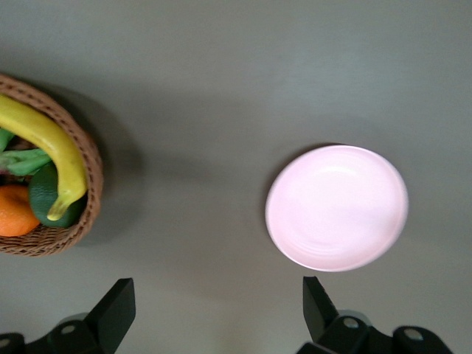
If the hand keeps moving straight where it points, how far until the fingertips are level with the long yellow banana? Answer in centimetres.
About 20 centimetres along the axis.
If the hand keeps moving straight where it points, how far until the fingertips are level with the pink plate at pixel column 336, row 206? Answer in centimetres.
About 26 centimetres along the axis.
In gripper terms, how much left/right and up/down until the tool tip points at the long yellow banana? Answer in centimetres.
25 centimetres left and 11 centimetres up to line up with the long yellow banana.
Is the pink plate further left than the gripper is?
no
